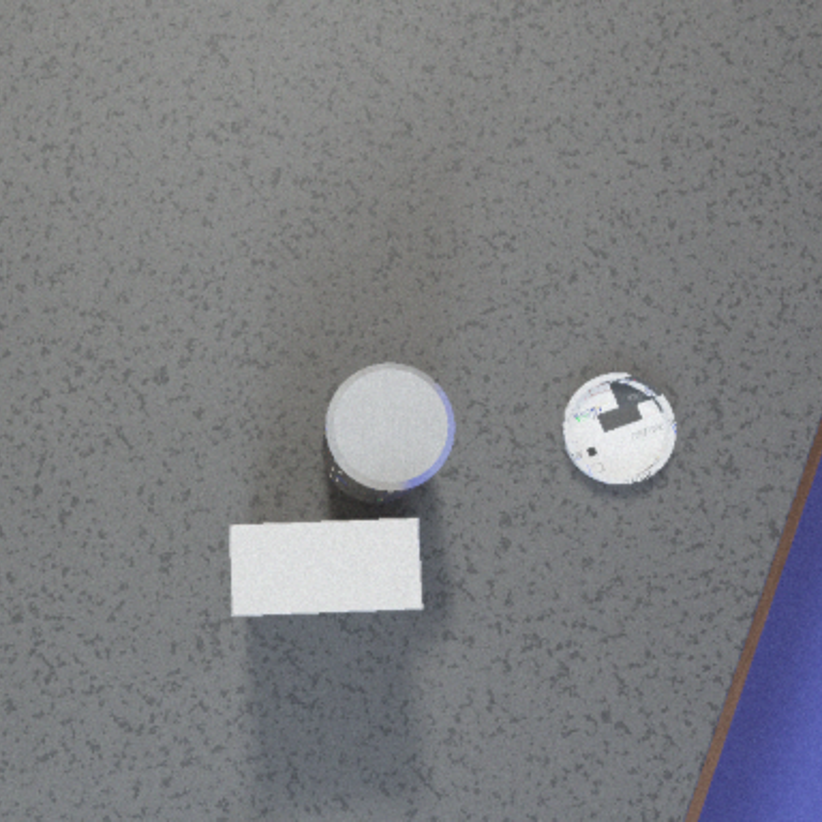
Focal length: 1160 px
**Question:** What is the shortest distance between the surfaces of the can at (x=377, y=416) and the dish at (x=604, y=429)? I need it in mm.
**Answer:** roughly 81 mm

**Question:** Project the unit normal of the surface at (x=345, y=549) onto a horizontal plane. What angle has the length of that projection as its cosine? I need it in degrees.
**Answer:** roughly 90 degrees

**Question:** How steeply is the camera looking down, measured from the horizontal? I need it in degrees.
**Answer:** roughly 81 degrees

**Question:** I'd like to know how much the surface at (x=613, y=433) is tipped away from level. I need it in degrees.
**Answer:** roughly 0 degrees

